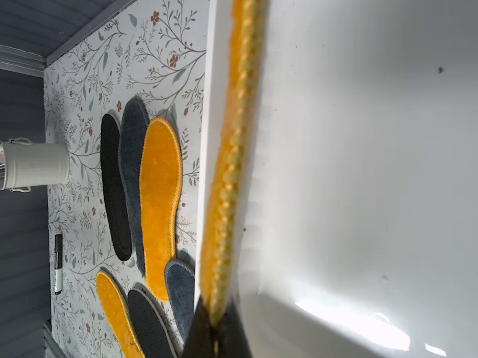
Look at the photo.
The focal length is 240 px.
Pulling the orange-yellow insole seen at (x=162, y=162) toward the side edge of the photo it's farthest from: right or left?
Right.

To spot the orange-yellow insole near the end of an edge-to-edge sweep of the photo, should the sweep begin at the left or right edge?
Right.

